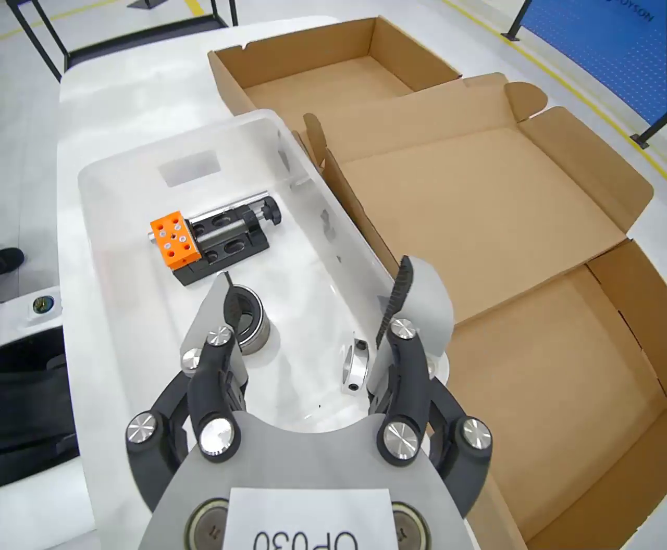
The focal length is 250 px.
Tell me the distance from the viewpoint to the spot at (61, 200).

32 cm

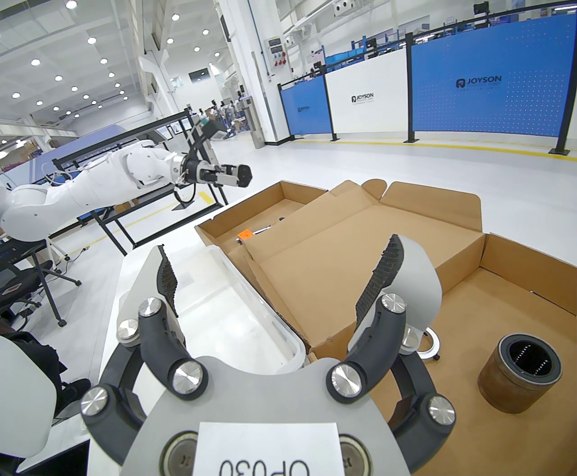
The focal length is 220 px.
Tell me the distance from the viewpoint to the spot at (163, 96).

473 cm

